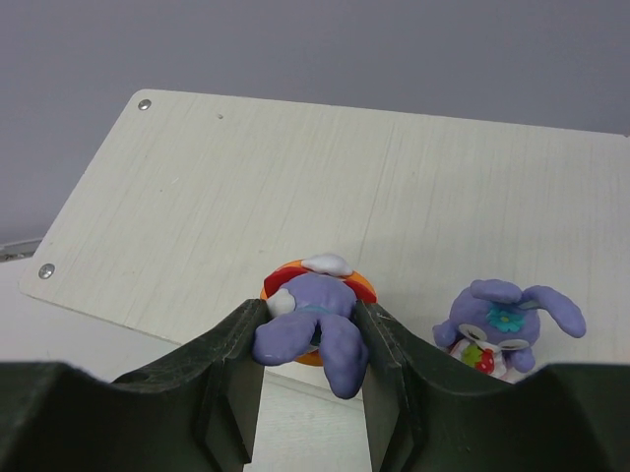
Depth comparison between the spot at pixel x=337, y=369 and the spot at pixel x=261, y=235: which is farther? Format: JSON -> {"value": "spot at pixel x=261, y=235"}
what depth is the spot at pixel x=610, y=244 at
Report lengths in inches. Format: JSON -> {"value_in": 8}
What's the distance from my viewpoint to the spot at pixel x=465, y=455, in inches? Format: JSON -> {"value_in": 2}
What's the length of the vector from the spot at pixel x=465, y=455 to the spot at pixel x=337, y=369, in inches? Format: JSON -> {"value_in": 2}
